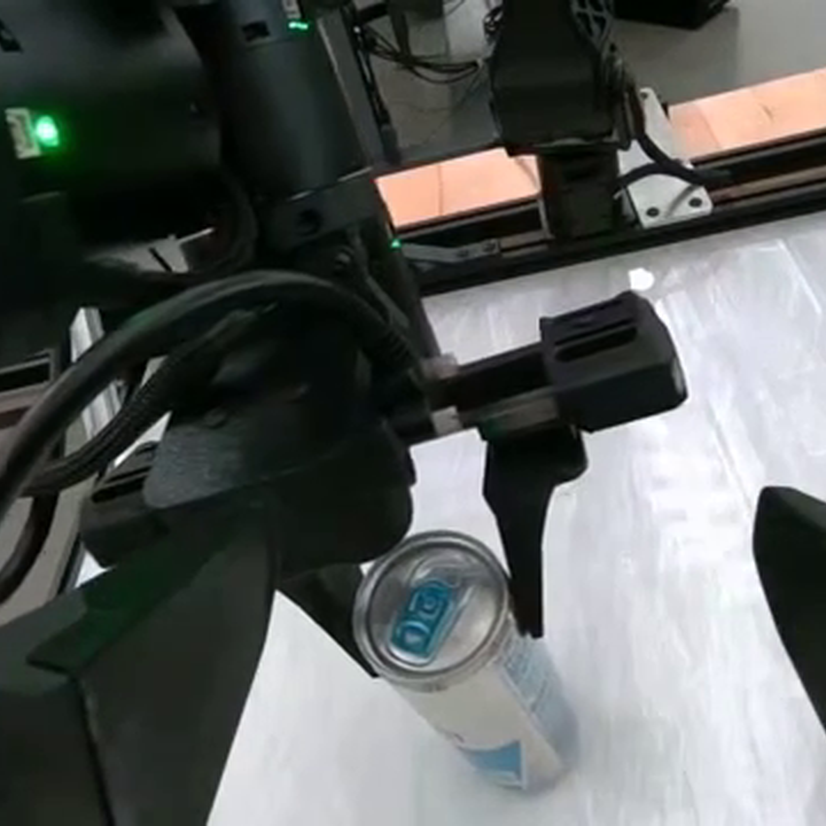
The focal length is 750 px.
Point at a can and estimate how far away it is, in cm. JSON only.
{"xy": [443, 645], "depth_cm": 23.0}
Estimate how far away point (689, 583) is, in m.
0.365
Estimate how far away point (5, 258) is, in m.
0.123
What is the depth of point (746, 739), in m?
0.313
